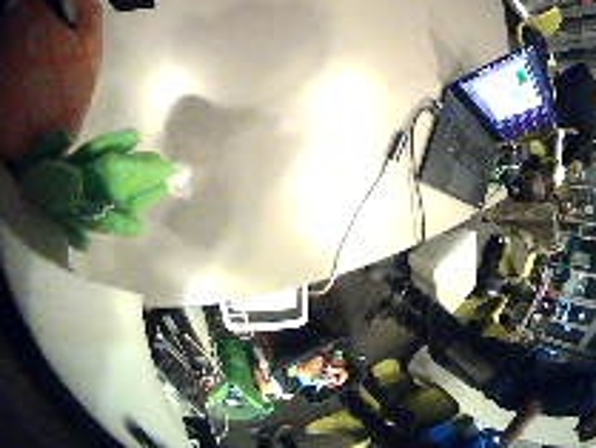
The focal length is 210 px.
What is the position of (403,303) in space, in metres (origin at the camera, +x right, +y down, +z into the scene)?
(0.608, 0.542, 1.270)

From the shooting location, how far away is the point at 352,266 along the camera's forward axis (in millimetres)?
431

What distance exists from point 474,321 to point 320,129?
2898mm

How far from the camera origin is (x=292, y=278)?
1.296 ft

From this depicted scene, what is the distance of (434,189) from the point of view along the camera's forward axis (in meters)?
0.447

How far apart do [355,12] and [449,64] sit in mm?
299

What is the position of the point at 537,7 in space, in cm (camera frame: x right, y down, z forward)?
(285.4, -245.9, 48.5)

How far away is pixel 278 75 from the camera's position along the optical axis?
26.8 cm

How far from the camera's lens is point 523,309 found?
6.675 ft

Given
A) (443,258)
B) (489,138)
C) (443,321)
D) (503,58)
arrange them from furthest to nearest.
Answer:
1. (443,258)
2. (443,321)
3. (489,138)
4. (503,58)

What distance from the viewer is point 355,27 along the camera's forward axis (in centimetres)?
25.7

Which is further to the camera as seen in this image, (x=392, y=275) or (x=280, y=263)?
(x=392, y=275)

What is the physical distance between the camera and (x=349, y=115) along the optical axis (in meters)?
0.320

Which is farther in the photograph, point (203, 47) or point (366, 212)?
point (366, 212)

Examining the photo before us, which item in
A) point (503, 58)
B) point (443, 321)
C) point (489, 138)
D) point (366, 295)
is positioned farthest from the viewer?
point (366, 295)

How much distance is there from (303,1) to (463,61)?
18.61 inches

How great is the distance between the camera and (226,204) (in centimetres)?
31.9

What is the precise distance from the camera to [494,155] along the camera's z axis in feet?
1.576

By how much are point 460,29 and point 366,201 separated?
1.841 feet

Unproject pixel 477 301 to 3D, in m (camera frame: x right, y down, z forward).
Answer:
(1.885, 1.079, 1.947)

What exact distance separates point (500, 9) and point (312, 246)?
1.144 metres

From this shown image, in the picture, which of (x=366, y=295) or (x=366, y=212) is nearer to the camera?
(x=366, y=212)

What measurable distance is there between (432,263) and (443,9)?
4.299ft
